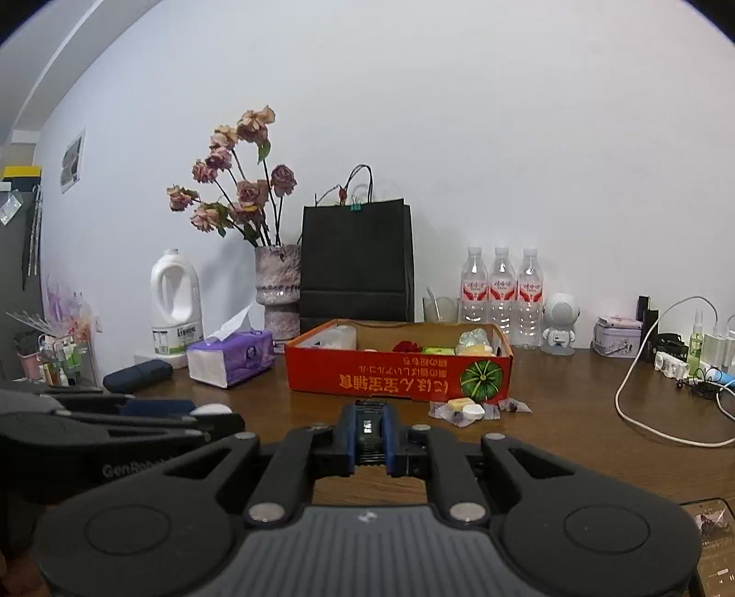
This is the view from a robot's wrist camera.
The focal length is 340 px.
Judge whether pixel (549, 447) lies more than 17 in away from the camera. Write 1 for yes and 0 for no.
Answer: 0
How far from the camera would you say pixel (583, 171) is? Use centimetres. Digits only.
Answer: 61.2
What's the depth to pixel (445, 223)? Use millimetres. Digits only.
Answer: 754
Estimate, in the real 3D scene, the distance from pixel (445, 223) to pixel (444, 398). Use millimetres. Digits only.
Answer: 463
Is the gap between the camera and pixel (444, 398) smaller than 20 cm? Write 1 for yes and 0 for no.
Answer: 0
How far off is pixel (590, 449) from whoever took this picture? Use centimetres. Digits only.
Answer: 30.1
